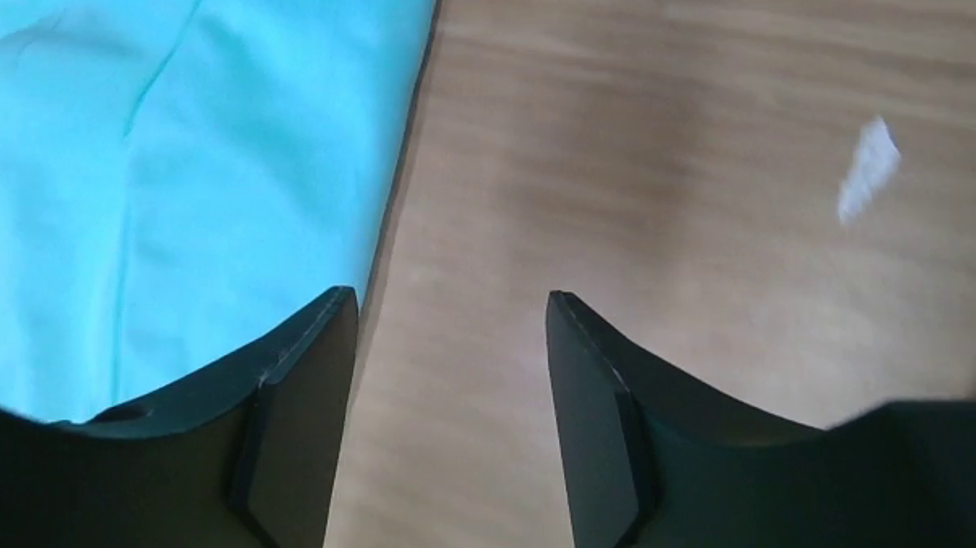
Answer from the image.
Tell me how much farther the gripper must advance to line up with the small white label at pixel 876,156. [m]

0.047 m

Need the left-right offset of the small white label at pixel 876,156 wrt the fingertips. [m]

right by 0.120 m

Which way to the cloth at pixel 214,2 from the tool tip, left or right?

left

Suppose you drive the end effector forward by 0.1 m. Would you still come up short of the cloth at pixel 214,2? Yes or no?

yes

